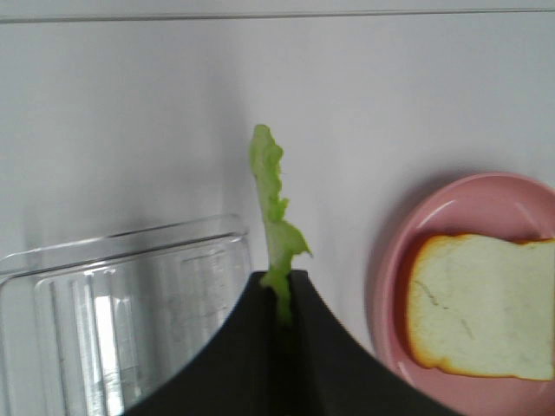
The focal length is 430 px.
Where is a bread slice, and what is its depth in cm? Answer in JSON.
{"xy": [480, 296], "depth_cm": 31.6}
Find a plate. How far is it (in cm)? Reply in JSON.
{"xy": [496, 204], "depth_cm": 34.8}
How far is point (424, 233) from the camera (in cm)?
32.8
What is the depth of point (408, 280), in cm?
30.8
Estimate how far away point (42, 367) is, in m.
0.261
